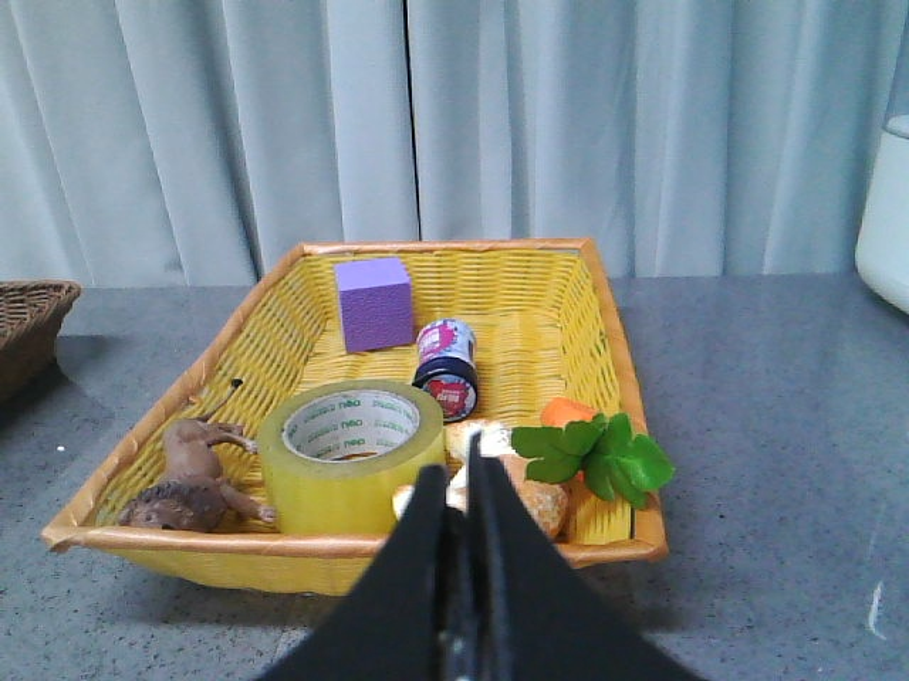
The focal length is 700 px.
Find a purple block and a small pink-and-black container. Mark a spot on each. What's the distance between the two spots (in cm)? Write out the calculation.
Purple block: pixel (374, 301), depth ≈ 58.2 cm
Small pink-and-black container: pixel (449, 369), depth ≈ 49.1 cm
Gap across the image ≈ 8.1 cm
Depth gap = 58.2 − 49.1 = 9.1 cm
Total distance = √(gap across the image² + depth gap²) = √(8.1² + 9.1²) = 12.2 cm
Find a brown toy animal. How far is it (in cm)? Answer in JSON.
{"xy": [183, 483], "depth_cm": 37.8}
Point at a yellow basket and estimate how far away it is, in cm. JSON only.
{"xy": [612, 355], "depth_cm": 45.6}
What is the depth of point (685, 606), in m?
0.357
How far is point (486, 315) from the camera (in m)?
0.659
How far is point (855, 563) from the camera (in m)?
0.378
